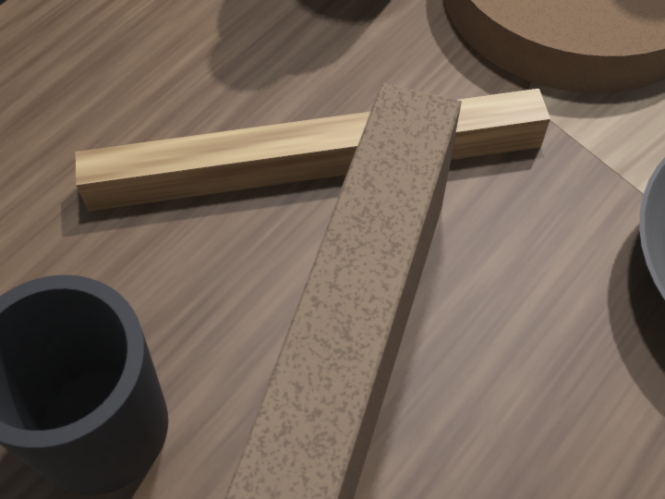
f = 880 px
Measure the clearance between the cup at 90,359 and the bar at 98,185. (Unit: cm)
6.0 centimetres
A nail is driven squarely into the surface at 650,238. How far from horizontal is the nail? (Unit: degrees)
37°
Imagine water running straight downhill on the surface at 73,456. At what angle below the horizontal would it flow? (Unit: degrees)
87°
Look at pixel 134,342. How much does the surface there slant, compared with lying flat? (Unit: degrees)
0°
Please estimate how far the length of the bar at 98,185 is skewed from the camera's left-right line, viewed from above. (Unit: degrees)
10°
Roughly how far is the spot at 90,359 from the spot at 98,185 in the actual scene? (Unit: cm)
6.5 centimetres
